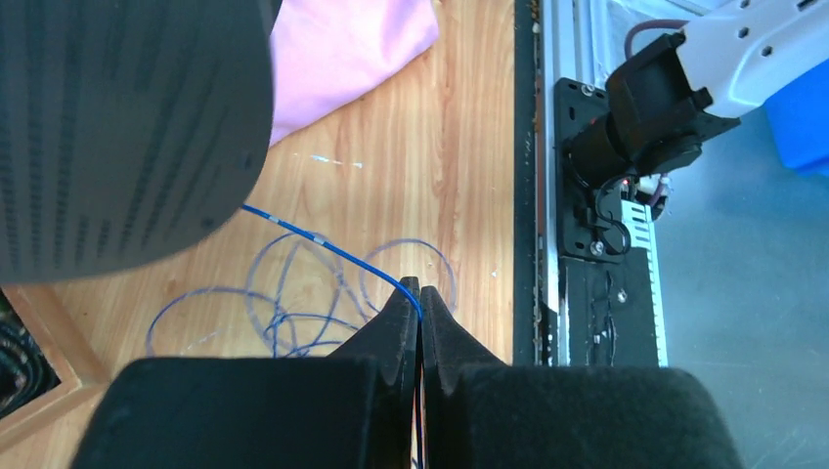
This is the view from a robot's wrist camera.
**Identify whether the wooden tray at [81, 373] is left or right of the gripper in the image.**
The wooden tray at [81, 373]? left.

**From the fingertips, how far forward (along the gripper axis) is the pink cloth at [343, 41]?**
About 10.7 in along the axis.

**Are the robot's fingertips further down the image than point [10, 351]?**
No.

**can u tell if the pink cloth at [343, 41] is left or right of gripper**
It's left for the pink cloth at [343, 41].

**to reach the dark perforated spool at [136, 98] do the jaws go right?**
No.

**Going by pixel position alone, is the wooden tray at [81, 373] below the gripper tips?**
Yes.

